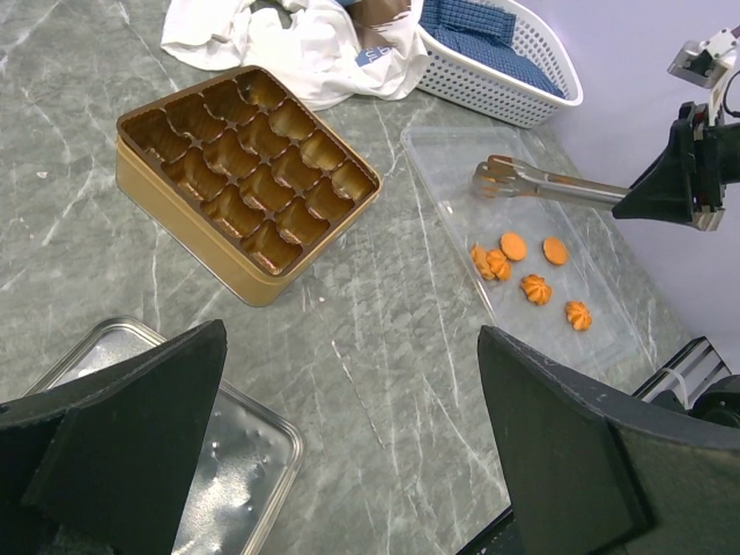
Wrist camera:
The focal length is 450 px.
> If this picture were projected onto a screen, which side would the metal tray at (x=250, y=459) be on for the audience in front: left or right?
left
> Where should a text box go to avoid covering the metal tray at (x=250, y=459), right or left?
right
